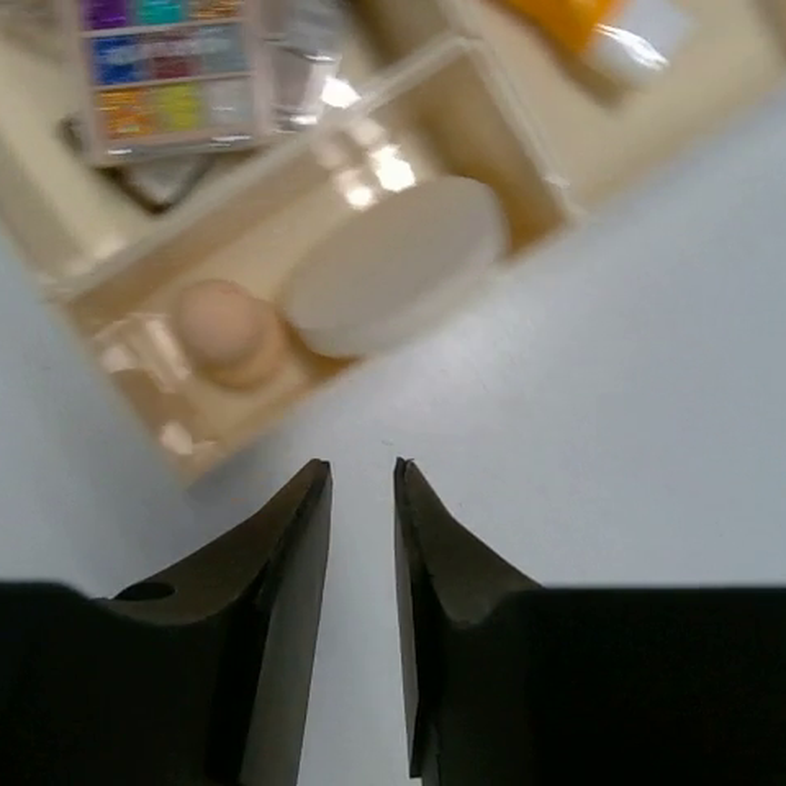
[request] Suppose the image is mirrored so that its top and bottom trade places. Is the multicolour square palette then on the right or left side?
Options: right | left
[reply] left
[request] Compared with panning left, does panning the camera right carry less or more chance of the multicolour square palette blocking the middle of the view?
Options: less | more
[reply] less
